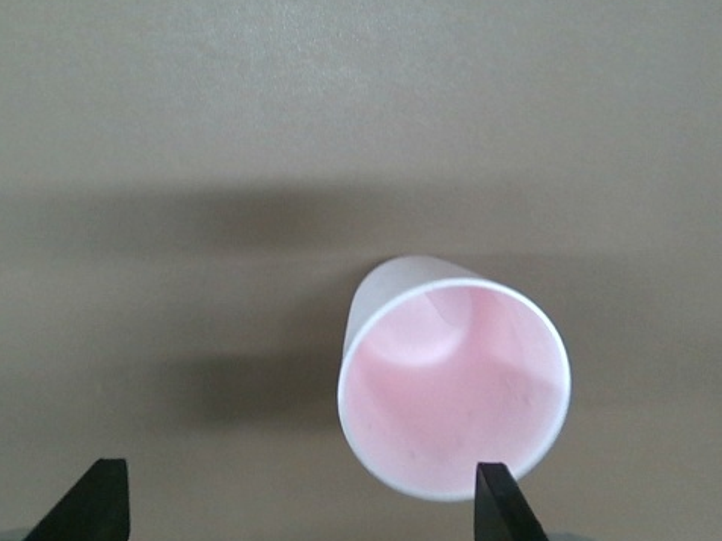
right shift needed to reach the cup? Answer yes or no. Yes
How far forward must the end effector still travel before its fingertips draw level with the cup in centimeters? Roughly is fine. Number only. 9
